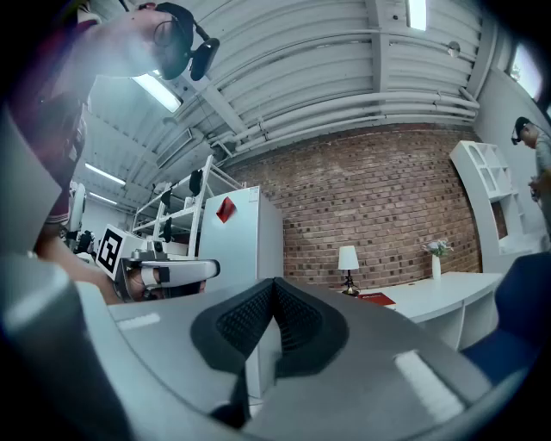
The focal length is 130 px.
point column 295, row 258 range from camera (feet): 4
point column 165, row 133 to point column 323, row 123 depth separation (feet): 1
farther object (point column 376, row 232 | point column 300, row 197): point column 300, row 197
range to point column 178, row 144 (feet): 5
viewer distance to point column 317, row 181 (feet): 4
